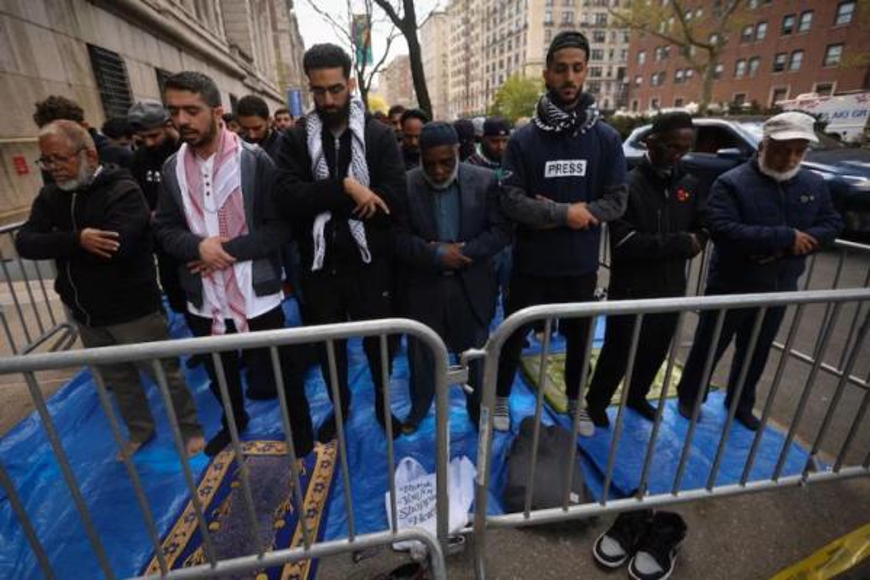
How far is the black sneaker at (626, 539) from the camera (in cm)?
212.7
